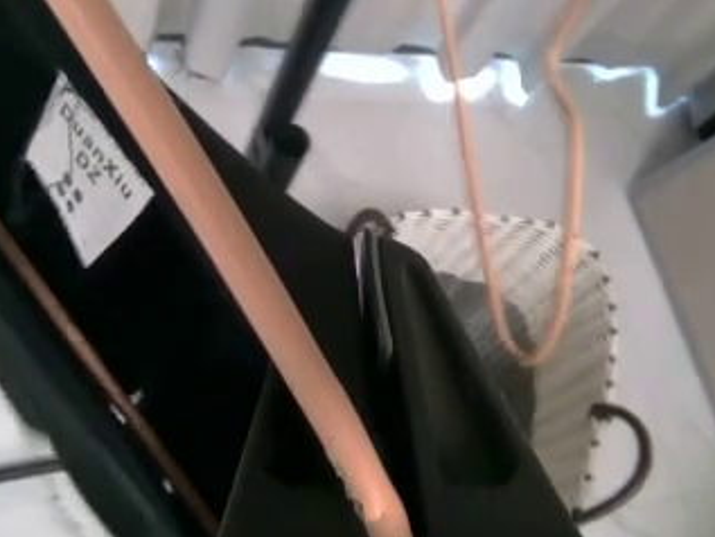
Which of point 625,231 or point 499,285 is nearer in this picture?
point 499,285

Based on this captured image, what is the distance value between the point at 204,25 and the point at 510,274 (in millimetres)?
653

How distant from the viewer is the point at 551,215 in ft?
4.804

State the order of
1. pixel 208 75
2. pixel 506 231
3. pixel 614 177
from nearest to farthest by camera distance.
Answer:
pixel 506 231, pixel 208 75, pixel 614 177

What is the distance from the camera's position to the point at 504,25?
138.6cm

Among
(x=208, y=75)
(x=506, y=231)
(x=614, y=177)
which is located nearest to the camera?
(x=506, y=231)

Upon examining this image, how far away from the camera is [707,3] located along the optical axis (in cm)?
147.8

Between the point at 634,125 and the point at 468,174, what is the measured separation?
0.473 meters

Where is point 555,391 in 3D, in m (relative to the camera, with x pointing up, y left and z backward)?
(-0.145, -0.231, -0.878)

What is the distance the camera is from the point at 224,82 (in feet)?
4.325

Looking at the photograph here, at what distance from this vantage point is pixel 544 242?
89.2 cm

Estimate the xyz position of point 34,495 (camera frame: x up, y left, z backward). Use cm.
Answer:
(-31.2, 44.4, -96.4)

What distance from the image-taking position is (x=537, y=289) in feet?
3.096

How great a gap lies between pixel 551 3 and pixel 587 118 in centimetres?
30.8

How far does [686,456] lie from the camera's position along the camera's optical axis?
4.478ft

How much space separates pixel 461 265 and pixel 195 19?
0.625 metres

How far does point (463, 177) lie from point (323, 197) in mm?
295

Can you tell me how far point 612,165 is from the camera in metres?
1.571

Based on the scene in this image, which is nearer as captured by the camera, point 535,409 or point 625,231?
point 535,409

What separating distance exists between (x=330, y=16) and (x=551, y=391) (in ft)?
2.045

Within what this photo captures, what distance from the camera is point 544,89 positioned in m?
1.585

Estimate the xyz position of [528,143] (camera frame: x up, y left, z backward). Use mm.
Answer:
(253, -342, -1516)

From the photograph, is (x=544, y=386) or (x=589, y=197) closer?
(x=544, y=386)
